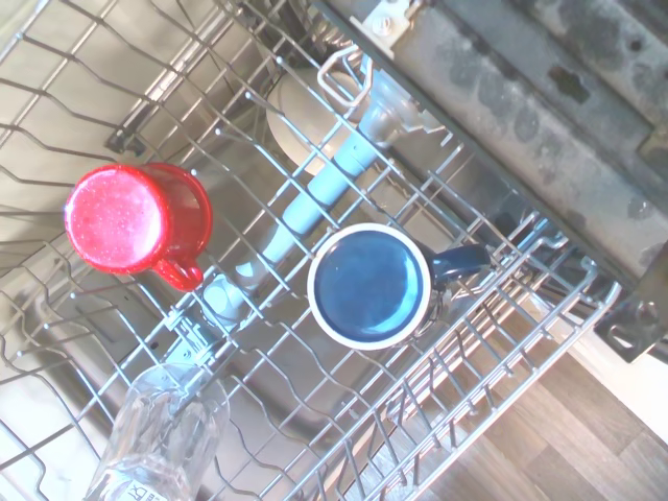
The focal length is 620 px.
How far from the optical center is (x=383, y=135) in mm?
476

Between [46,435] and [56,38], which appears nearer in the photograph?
[56,38]

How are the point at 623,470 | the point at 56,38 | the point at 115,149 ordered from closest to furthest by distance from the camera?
1. the point at 56,38
2. the point at 115,149
3. the point at 623,470

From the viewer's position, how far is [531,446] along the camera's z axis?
110.0cm

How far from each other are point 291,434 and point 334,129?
0.261 meters

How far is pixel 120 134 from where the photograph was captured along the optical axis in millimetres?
539

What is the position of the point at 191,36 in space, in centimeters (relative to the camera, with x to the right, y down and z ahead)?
(-11.3, -16.3, 47.2)

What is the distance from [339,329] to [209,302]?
0.156 m

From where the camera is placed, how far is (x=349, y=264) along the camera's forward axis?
420 mm

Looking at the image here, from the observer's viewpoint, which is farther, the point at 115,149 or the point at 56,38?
the point at 115,149

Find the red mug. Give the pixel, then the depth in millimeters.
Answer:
(137,219), 445 millimeters

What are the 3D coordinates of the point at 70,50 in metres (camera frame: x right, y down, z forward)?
(-0.181, -0.135, 0.419)

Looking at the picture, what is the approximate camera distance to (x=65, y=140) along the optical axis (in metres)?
0.492

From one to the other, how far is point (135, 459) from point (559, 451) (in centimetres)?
88.4

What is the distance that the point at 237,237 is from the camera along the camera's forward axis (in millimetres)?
541

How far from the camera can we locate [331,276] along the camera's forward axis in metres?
0.421

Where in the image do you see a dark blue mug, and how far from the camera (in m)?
[371, 284], 0.416 m

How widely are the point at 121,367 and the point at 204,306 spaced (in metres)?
0.097

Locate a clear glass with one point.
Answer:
[163, 432]

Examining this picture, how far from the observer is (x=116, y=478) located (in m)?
0.393
